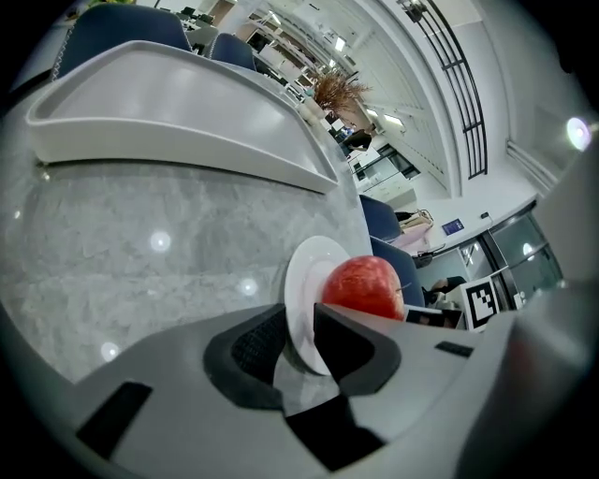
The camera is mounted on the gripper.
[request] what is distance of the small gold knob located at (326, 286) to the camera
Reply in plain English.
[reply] I'd need a view that shows the small gold knob, and this one doesn't.
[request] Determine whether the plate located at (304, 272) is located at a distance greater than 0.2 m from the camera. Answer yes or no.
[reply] No
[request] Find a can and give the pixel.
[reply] There isn't a can in this view.
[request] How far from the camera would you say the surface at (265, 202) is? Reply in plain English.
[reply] Depth: 0.142 m.
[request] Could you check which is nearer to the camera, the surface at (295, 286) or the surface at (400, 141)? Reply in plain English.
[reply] The surface at (295, 286) is nearer the lens.
